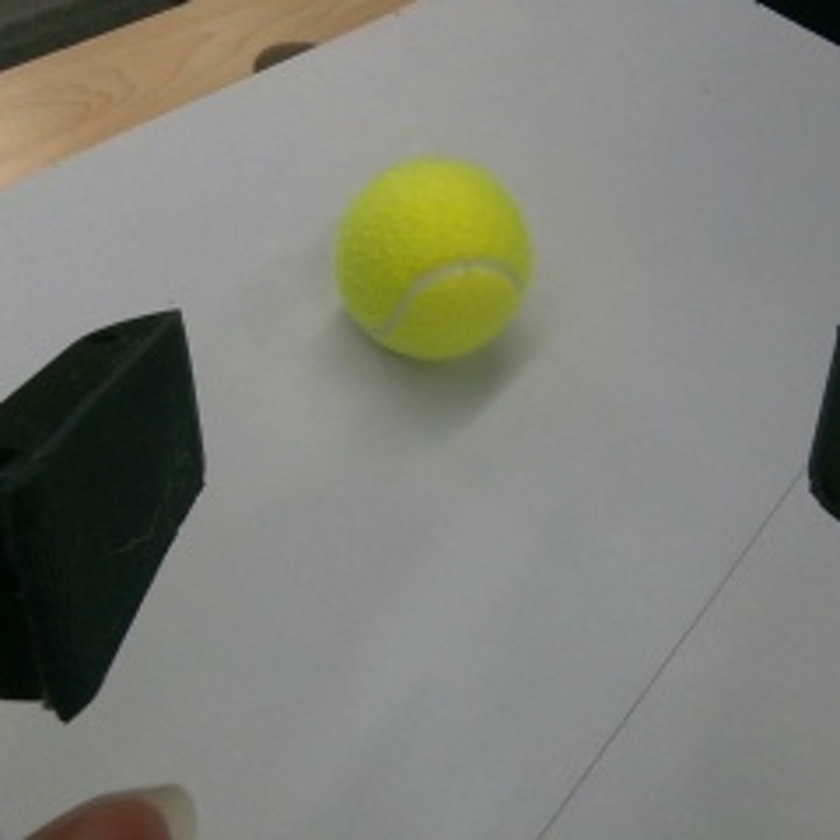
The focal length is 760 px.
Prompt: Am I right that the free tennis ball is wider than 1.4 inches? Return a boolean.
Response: True

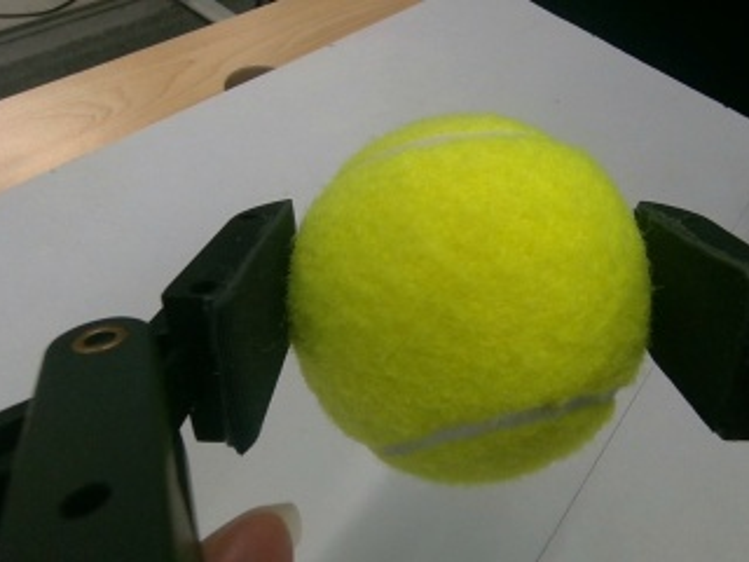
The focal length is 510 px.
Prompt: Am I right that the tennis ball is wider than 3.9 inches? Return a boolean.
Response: False

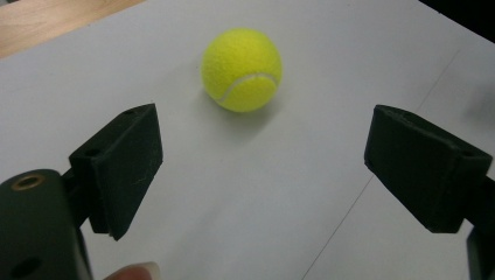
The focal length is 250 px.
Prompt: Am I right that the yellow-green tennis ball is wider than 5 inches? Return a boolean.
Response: False

